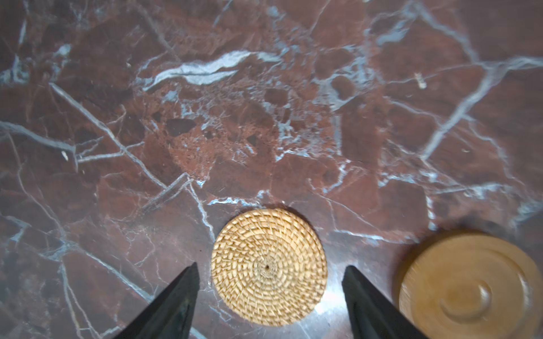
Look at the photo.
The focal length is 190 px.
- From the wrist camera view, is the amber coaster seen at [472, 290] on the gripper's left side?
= No.
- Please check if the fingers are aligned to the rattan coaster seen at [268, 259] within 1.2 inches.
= No.
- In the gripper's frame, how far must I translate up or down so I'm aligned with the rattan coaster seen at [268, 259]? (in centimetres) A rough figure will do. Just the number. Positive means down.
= 6
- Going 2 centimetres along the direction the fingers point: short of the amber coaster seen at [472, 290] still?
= Yes.
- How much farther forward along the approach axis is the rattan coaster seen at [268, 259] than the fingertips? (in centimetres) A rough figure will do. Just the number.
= 6
